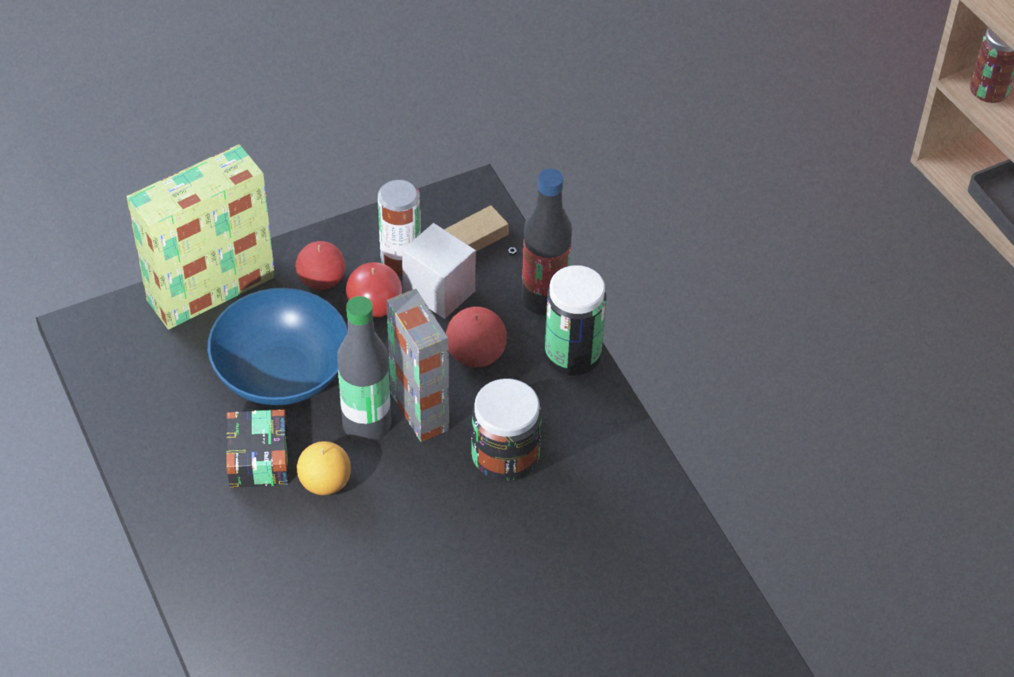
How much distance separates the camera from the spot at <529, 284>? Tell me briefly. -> Close to 2.61 metres.
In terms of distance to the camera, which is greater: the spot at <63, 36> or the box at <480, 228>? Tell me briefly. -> The spot at <63, 36> is deeper.
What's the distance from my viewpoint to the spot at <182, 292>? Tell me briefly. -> Estimated at 2.58 metres.
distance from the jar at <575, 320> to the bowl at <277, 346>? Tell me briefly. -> Just about 0.39 metres.
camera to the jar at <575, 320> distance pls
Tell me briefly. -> Somewhere near 2.49 metres.
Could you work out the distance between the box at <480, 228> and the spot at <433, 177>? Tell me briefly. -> I get 1.17 metres.
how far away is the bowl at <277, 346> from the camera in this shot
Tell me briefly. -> Close to 2.60 metres.
